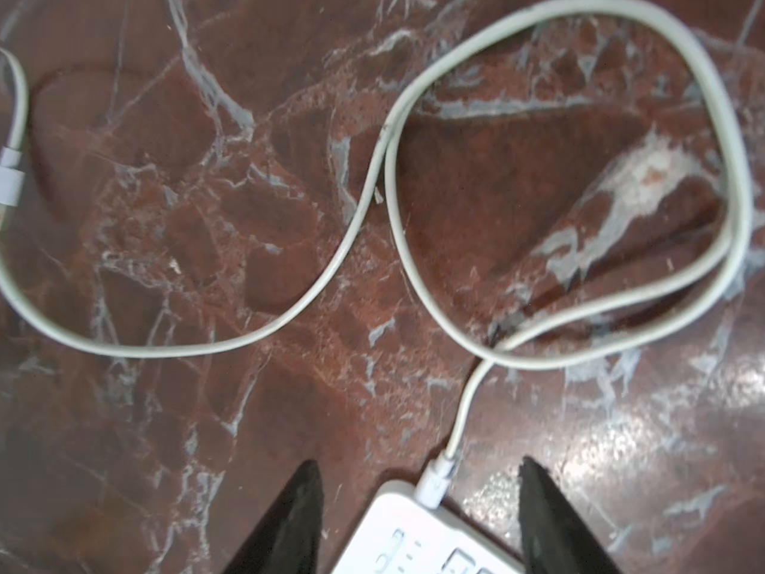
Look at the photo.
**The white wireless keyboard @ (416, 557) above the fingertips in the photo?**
no

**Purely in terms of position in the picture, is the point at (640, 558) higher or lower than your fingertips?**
lower

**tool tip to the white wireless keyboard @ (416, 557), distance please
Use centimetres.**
roughly 10.2 cm

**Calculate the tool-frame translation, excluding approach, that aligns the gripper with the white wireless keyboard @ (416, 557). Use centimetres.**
left by 0.1 cm and down by 9.6 cm

